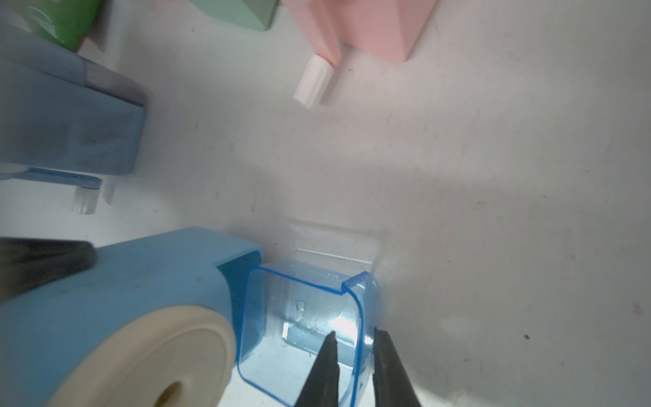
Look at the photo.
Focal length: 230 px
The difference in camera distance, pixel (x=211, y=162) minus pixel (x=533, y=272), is 0.05 m.
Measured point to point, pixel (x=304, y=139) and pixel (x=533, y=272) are 0.11 m apart.
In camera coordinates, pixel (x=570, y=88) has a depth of 0.09 m.
